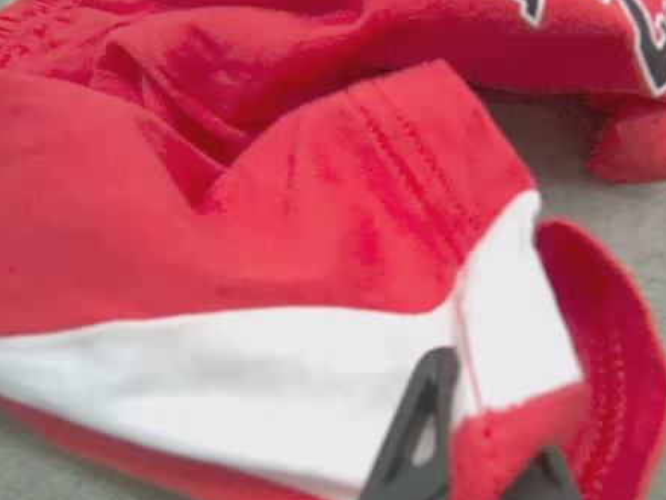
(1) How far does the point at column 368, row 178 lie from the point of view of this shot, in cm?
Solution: 14.7 cm
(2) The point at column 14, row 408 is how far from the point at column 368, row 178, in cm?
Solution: 9.2 cm
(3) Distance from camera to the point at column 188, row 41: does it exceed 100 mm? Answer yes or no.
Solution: yes
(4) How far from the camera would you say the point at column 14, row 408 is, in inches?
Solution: 6.7 in
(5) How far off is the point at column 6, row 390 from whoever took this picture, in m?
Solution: 0.156 m
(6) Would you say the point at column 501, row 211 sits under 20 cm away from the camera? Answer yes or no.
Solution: yes
